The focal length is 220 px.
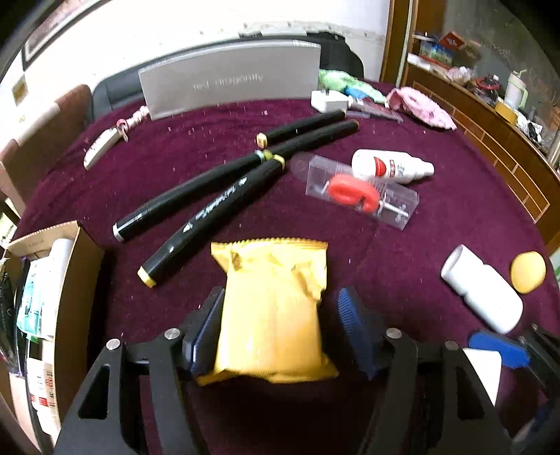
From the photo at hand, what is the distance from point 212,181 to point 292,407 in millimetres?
167

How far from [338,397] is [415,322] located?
6.6 centimetres

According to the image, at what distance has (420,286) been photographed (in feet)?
0.40

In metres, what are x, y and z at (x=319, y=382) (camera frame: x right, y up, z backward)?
(0.020, -0.076, -0.093)

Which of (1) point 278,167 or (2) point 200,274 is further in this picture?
(1) point 278,167

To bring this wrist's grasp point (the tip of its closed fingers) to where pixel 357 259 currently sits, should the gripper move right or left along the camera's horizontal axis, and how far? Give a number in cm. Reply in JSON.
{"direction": "right", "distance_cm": 5.1}

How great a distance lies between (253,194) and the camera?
0.17m

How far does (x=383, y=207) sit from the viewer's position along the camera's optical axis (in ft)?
0.48

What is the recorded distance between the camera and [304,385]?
0.09 m

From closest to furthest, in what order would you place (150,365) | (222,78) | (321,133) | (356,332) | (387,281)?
1. (150,365)
2. (356,332)
3. (387,281)
4. (321,133)
5. (222,78)

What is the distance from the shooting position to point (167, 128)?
25.4cm

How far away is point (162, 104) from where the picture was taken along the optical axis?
260 millimetres

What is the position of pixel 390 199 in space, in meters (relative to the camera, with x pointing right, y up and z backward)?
(0.081, 0.028, -0.142)

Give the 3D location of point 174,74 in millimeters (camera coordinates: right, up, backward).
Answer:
(-159, 244, -222)

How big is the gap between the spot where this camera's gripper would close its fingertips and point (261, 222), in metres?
0.05

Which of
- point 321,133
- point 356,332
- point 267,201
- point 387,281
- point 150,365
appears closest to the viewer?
point 150,365

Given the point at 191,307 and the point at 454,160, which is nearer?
the point at 191,307

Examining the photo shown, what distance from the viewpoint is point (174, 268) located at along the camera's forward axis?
13.1cm

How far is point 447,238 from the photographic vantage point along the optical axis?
0.15m

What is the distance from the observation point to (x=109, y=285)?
12.0 cm

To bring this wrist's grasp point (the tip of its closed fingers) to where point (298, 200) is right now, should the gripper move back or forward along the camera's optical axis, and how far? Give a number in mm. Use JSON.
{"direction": "forward", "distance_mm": 37}

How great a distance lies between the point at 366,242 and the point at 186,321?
0.12 m

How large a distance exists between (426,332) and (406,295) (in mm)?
29

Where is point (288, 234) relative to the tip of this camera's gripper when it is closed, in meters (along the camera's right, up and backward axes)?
(0.005, 0.037, -0.017)

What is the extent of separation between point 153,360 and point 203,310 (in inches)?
1.35

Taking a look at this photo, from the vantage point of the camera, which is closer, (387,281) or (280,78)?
(387,281)

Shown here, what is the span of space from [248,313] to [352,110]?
333mm
